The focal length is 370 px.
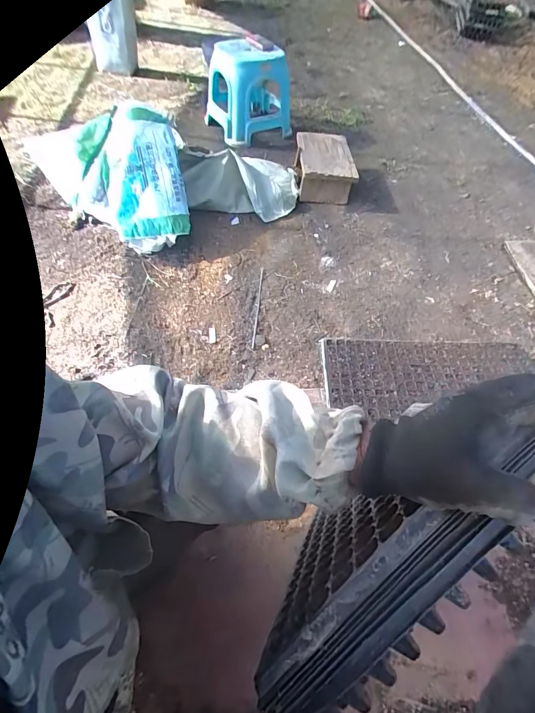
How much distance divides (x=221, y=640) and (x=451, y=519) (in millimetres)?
586

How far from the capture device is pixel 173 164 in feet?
3.956

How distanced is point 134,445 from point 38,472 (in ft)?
0.242

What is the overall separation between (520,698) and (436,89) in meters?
2.616

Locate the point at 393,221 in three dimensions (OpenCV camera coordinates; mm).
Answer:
(480, -514, 1425)

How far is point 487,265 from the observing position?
129.4 cm

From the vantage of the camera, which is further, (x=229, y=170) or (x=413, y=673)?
(x=229, y=170)

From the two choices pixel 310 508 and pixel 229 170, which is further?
pixel 229 170

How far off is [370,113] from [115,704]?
2.329m

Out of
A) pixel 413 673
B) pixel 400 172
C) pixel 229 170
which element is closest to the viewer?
pixel 413 673

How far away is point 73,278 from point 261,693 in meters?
1.186

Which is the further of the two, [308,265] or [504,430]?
[308,265]

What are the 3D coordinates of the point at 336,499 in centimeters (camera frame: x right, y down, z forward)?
(5.1, 10.6, 27.7)

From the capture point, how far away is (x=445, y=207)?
148.5 cm

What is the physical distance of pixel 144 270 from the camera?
1.198 metres

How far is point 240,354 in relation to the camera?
1.018 meters

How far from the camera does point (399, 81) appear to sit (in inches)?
82.55

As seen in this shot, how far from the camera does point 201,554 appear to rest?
70.6 centimetres

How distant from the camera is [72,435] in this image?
255 millimetres

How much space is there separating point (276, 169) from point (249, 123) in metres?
0.394

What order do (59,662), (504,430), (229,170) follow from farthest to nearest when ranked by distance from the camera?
(229,170) > (59,662) > (504,430)

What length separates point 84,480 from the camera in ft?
0.875

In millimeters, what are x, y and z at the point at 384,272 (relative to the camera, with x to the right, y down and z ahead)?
(390, -280, 1248)
